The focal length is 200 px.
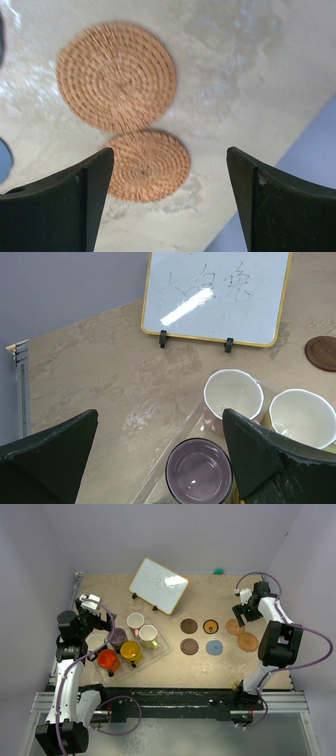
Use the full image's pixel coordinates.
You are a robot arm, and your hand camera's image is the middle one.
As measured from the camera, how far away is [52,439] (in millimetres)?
91

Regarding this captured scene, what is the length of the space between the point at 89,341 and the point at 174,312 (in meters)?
0.234

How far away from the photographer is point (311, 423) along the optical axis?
294 millimetres

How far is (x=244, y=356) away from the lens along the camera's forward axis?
448 millimetres

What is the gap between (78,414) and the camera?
42.7cm

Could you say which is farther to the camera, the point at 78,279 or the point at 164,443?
the point at 78,279

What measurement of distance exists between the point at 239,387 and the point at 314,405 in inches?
4.04

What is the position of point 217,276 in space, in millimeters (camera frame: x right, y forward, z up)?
(100, 437, 221)

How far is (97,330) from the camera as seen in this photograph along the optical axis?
1.782 ft

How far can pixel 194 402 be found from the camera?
40.9 centimetres

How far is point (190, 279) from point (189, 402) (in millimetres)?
270

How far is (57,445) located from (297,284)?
652mm

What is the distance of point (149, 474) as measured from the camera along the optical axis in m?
0.353

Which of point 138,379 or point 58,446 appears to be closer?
point 58,446

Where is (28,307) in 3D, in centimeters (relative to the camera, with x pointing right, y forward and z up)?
(-35.5, 50.4, 18.1)

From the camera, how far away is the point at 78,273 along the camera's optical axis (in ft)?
1.600

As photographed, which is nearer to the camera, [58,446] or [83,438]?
[58,446]
